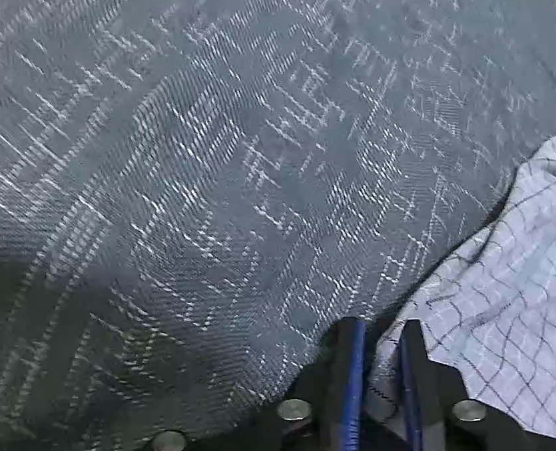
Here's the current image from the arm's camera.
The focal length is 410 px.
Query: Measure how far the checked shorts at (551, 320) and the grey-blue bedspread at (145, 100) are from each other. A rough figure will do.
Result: 200 mm
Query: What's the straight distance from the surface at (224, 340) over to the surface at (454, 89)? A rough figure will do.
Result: 160 mm
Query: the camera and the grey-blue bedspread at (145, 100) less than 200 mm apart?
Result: Yes
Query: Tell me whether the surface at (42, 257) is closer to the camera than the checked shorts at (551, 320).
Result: Yes
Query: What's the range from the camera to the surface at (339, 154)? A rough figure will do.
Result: 134 mm
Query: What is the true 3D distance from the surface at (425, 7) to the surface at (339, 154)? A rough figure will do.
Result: 128 mm
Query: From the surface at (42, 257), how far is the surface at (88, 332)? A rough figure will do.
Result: 19 mm
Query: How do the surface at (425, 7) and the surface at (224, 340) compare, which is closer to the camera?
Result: The surface at (224, 340)
